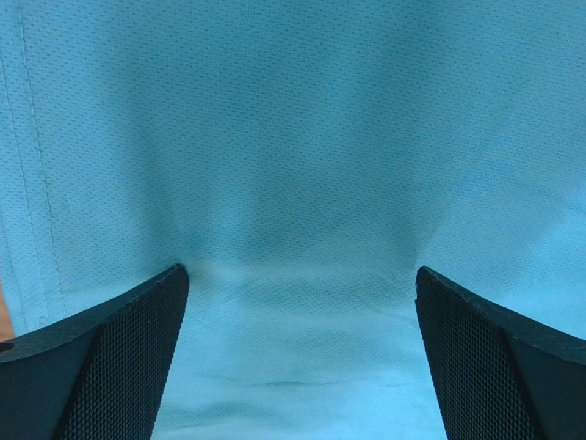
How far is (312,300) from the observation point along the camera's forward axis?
0.519 ft

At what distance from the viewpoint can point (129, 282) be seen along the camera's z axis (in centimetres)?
15.2

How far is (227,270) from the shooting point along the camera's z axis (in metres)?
0.150

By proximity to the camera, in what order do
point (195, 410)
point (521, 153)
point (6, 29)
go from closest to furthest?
point (6, 29) < point (521, 153) < point (195, 410)

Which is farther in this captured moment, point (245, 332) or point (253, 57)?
point (245, 332)

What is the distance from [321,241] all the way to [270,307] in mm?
37

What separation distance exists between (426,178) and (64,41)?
0.115 metres

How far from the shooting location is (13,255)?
0.146m

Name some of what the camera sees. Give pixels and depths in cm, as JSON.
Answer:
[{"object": "cloth", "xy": [301, 183], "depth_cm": 13.2}]

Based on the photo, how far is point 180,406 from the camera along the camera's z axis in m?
0.192

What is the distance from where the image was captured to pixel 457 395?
10.5 centimetres

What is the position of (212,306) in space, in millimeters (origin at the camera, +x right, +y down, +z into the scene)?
(-32, 35, 159)

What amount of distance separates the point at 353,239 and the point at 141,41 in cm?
9.1

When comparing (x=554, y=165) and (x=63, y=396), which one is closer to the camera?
(x=63, y=396)

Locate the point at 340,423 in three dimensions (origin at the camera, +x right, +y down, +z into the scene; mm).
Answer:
(25, 108, 208)

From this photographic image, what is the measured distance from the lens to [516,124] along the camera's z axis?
12.4cm

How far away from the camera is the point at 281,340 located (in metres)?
0.170

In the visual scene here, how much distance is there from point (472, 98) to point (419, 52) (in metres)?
0.023
